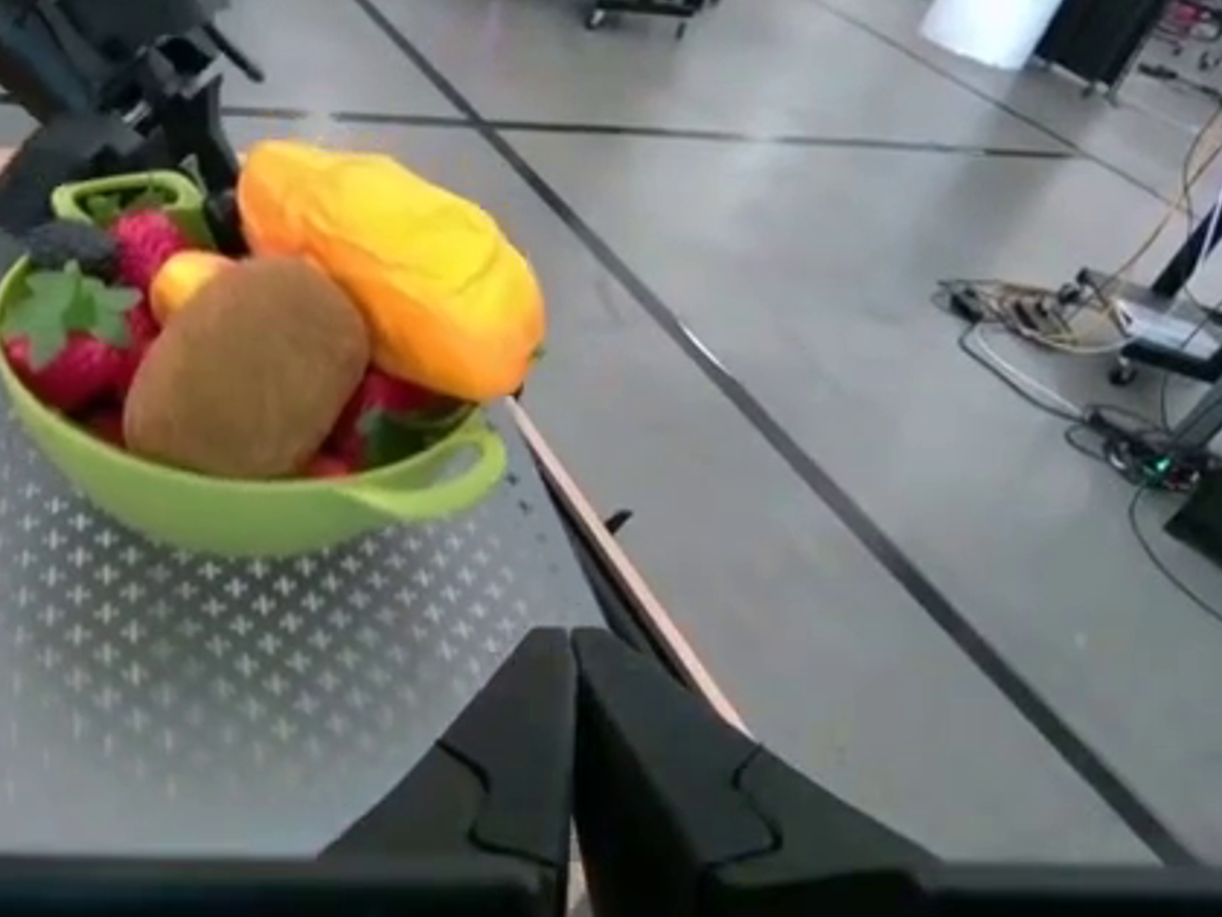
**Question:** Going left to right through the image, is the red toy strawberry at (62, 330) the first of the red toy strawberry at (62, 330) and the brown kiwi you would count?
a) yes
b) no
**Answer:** a

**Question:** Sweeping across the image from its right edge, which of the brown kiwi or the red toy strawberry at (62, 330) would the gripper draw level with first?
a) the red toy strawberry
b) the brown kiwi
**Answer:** b

